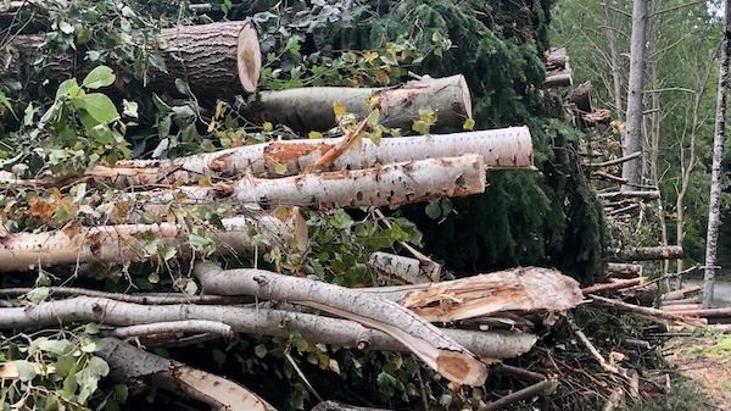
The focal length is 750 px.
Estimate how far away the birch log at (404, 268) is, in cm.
320.1
